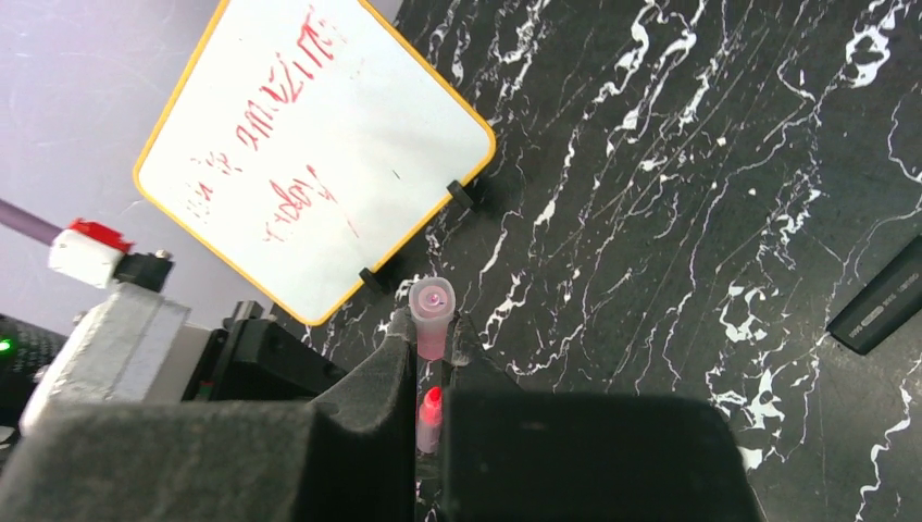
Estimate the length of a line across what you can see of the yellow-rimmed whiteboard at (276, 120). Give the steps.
Actual size ≈ 27.7 cm
Opposite edges: (200, 44), (402, 245)
Size in the image = √((402 - 200)² + (245 - 44)²) = 285 px
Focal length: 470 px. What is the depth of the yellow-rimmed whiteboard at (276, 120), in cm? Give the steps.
Depth = focal length · actual size / size in the image = 470 · 27.7 / 285 = 45.7 cm
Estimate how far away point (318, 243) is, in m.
0.539
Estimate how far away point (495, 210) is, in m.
0.487
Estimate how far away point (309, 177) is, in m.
0.502
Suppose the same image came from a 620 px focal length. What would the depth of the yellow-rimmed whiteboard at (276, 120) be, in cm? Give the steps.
Depth = focal length · actual size / size in the image = 620 · 27.7 / 285 = 60.3 cm
